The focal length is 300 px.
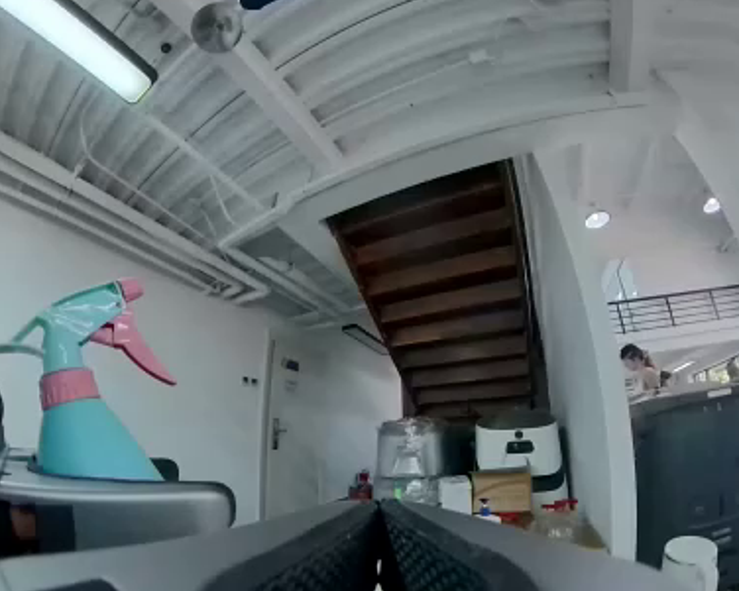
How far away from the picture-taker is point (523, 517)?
1.069 metres

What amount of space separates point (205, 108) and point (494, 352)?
2663mm

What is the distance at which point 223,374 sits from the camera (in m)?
2.534

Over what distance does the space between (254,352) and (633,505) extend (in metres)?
3.100

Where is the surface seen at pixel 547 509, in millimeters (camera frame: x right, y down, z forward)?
(869, 1006, 1057)

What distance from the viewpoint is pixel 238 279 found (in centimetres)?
255.7

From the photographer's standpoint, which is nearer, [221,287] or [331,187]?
[331,187]

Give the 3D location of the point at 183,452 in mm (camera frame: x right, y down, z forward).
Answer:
(-1531, 1194, 1983)

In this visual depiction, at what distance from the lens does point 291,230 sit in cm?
211.7

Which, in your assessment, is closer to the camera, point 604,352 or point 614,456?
point 614,456

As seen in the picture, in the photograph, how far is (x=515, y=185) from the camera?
195.7 cm

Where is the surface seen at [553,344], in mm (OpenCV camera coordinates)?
(1356, 320, 1954)

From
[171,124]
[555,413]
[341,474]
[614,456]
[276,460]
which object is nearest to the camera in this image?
[614,456]

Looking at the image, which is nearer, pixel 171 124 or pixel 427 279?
pixel 171 124

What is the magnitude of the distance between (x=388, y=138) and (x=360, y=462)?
4003 millimetres

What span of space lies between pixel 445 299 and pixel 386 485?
1.473 meters

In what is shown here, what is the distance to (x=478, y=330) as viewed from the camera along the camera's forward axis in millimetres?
2314

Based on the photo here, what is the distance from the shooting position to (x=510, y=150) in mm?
1482

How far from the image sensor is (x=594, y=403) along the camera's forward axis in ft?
3.192

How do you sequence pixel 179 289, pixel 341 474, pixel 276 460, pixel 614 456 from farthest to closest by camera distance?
pixel 341 474, pixel 276 460, pixel 179 289, pixel 614 456

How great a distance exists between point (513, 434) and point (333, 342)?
2.936 m

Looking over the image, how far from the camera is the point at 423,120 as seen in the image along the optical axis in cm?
156.0

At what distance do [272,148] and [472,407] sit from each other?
2.763 meters
